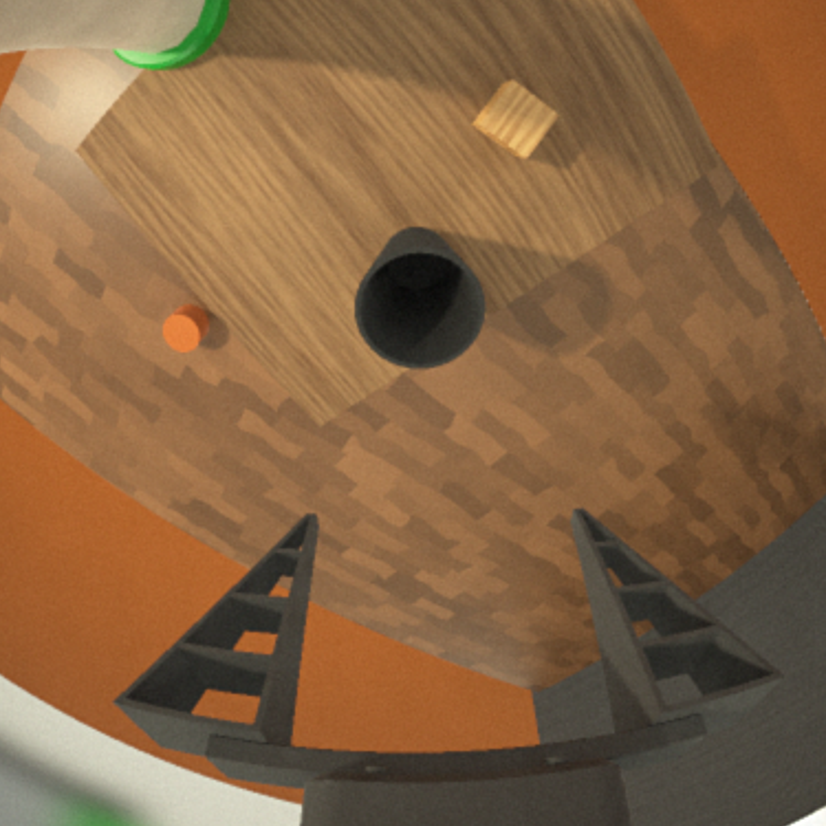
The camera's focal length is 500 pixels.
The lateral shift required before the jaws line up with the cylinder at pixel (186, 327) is 7.0in left.
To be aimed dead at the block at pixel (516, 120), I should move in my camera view up.
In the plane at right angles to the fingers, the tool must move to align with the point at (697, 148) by 7.9in right and 4.3in up.
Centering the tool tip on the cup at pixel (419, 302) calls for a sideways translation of 0.2in left.
